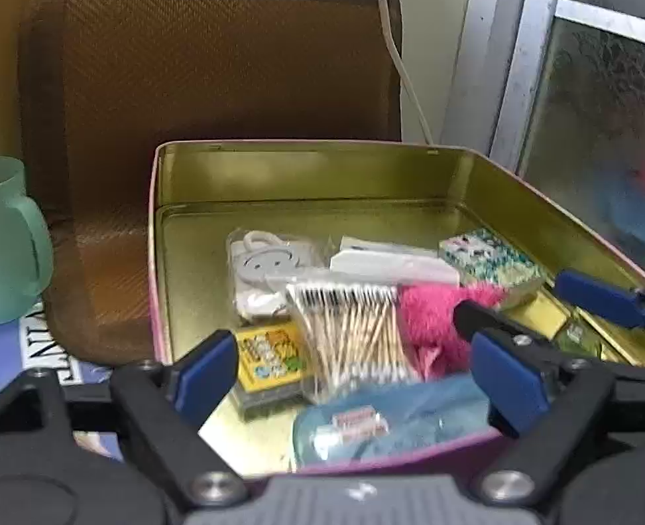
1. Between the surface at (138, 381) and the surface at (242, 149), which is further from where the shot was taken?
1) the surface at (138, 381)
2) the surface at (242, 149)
2
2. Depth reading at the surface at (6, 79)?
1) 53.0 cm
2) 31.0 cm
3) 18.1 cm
2
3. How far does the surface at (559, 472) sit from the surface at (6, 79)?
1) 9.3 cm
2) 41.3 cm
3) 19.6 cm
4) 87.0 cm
2
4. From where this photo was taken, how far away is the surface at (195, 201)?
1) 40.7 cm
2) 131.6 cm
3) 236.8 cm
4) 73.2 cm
1
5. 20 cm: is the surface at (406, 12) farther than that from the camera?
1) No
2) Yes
2
